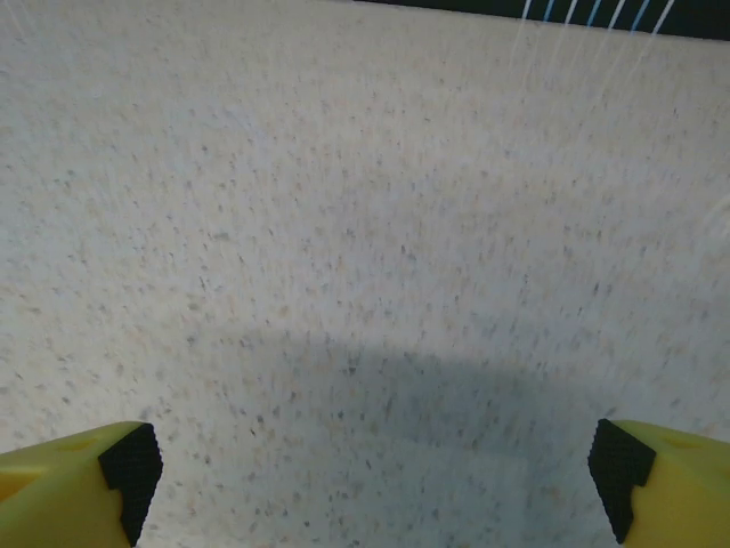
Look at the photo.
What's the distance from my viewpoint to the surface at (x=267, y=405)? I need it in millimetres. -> 186 millimetres.
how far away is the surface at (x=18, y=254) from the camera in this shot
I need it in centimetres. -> 22.7 centimetres.
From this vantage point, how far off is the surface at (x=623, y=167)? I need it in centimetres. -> 27.8 centimetres.
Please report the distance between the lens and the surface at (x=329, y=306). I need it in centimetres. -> 21.4 centimetres.
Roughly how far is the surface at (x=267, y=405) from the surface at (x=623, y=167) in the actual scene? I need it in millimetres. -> 254 millimetres.
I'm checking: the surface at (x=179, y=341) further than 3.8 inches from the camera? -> Yes.
